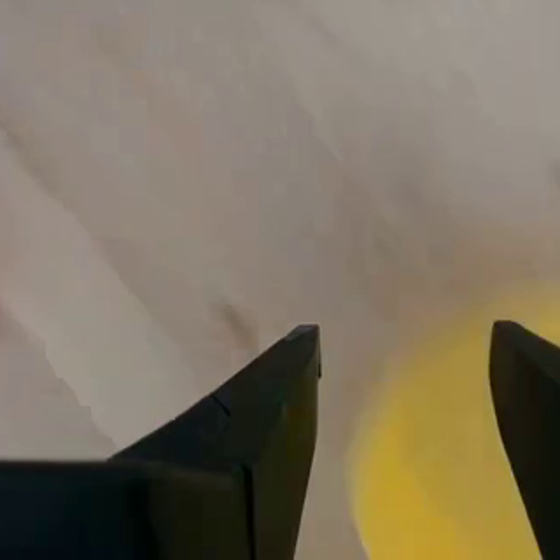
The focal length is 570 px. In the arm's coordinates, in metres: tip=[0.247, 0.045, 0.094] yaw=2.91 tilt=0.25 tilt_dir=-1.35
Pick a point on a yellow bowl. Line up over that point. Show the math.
Yellow bowl: pixel (434, 490)
Where the gripper would land: (406, 255)
Error right in the picture ≈ 0.014 m
Error up in the picture ≈ -0.096 m
Picture right, in the arm's axes = (cos(yaw), sin(yaw)) = (cos(2.91), sin(2.91)) = (-0.973, 0.230)
Picture up, in the arm's axes = (-sin(yaw), cos(yaw)) = (-0.230, -0.973)
Move = error right × picture right + error up × picture up = 0.014 × (-0.973, 0.230) + (-0.096) × (-0.230, -0.973) = (0.008, 0.097) m
Target = tip + move = (0.247, 0.045) + (0.008, 0.097) = (0.255, 0.142) m
Length of the move = √(0.008² + 0.097²) = 0.097 m
Lined up already (within 0.02 m)? 0.097 ≥ 0.02, so no
